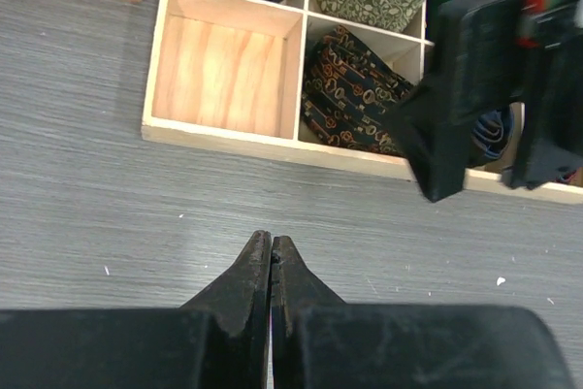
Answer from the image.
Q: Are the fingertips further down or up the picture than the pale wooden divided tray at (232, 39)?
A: In the picture, the fingertips appear further down.
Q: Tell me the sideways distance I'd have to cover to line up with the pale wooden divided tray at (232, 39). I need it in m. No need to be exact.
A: Maybe 0.04 metres to the left.
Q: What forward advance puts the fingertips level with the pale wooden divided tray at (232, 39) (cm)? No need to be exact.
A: Roughly 25 centimetres ahead of the tips.
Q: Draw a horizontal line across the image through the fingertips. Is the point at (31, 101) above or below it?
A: The point at (31, 101) appears above the fingertips in the image.
